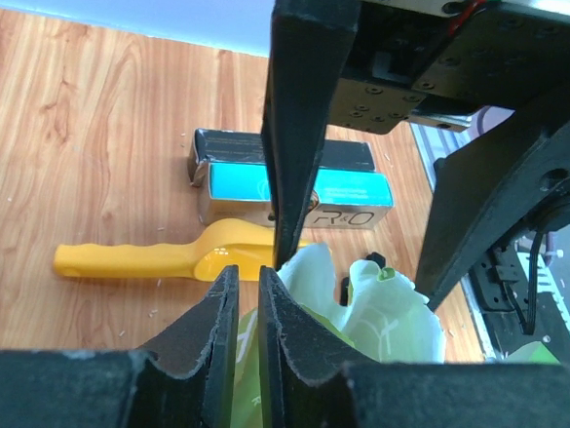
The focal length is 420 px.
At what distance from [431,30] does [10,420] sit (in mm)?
156

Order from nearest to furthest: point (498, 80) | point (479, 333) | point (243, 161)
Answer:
point (498, 80) < point (243, 161) < point (479, 333)

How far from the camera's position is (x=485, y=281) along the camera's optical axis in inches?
18.61

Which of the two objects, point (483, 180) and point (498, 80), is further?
point (483, 180)

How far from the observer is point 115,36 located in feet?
1.625

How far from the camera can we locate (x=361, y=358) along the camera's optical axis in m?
0.078

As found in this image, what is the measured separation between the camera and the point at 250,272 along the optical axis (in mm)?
373

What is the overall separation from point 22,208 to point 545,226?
481 millimetres

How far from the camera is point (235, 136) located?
40.8 centimetres

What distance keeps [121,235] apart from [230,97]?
225mm

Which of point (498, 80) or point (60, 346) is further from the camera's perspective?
point (60, 346)

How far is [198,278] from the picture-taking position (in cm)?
35.3

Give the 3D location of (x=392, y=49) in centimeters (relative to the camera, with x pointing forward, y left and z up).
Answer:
(15.8, -3.9, 6.0)

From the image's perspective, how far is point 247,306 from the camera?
0.373 meters

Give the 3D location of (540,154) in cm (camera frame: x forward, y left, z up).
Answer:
(14.4, -8.3, 1.9)

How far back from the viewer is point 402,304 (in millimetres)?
167

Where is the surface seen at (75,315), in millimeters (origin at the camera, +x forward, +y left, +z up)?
(321, 168, -81)

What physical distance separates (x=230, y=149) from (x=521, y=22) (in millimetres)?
304

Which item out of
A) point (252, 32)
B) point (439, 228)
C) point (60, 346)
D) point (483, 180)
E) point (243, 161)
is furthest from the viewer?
point (252, 32)

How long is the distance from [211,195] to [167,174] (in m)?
0.079

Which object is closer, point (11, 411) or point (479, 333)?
point (11, 411)

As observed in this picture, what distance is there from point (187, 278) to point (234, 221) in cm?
6.8

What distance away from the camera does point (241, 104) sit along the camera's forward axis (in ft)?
1.653
